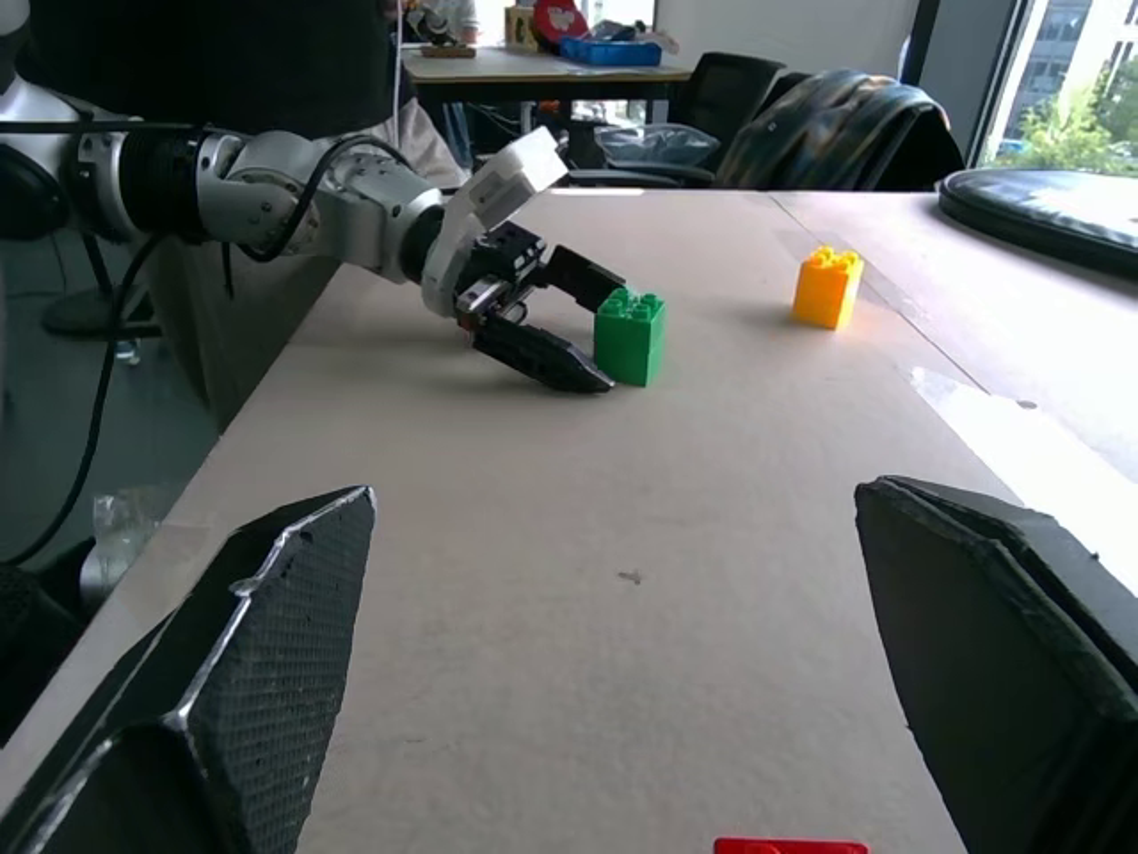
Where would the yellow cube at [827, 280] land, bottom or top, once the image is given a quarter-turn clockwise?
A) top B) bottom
B)

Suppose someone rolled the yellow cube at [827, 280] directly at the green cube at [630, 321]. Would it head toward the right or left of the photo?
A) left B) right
A)

